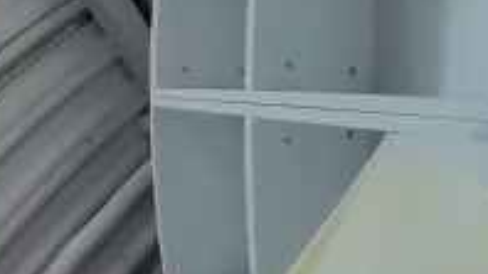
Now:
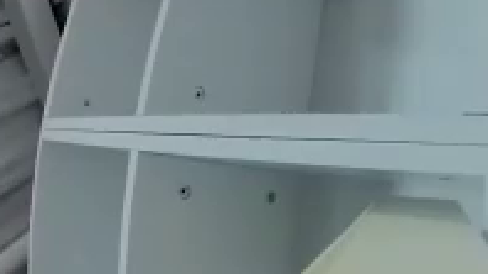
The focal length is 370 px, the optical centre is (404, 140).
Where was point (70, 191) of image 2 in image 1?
[186, 147]
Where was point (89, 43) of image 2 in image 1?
[176, 20]
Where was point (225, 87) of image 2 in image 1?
[307, 55]
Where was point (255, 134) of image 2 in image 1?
[345, 108]
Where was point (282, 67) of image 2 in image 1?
[349, 27]
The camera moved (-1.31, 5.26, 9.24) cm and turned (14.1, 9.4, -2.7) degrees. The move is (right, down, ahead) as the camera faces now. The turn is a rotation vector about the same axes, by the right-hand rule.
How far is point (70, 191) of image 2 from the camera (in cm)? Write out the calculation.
In image 1: (186, 147)
Lens distortion: too large to triangulate
Estimated depth ≈ 44.1 cm
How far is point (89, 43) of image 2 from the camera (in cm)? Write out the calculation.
In image 1: (176, 20)
Lens distortion: too large to triangulate
Estimated depth ≈ 45.6 cm
